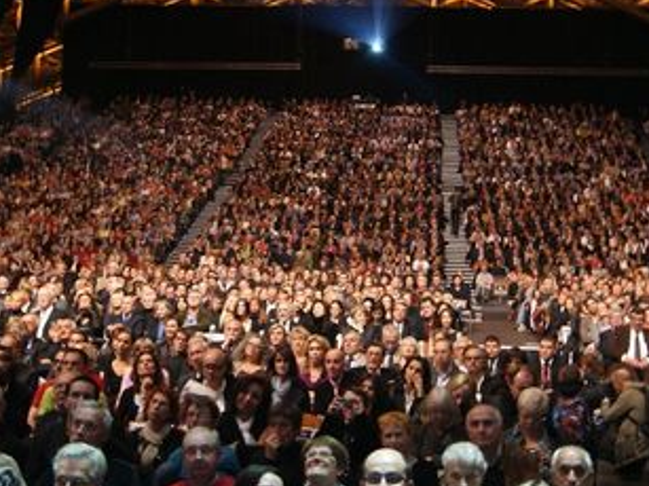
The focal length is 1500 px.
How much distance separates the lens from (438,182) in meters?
30.1

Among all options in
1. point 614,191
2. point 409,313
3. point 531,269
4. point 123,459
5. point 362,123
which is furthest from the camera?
point 362,123

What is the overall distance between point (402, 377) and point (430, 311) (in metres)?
6.22

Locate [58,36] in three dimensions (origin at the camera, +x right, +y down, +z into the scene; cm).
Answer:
(-740, -572, 4137)

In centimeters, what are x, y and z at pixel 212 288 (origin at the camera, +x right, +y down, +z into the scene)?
(-142, 57, 1900)

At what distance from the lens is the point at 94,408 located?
6488mm

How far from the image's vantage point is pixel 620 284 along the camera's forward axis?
20.7 meters

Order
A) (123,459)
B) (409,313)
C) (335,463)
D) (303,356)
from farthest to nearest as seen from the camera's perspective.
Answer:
(409,313) → (303,356) → (123,459) → (335,463)

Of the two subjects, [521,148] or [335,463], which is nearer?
[335,463]

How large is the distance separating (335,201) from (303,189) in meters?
1.51

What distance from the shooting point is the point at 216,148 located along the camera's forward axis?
109 ft

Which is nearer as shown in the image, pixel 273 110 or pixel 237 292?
pixel 237 292

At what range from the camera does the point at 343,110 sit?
3661 cm

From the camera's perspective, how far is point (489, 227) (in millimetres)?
26437

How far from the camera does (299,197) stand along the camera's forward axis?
28.4 metres

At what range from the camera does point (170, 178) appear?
3058 centimetres

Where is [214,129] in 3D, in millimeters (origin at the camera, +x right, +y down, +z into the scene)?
(-2582, -2655, 35071)

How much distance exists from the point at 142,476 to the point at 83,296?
9401mm

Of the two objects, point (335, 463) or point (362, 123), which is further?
point (362, 123)

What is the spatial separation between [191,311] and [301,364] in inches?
240

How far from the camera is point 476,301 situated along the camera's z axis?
23.0 m

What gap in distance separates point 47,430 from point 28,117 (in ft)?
111

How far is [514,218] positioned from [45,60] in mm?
20713
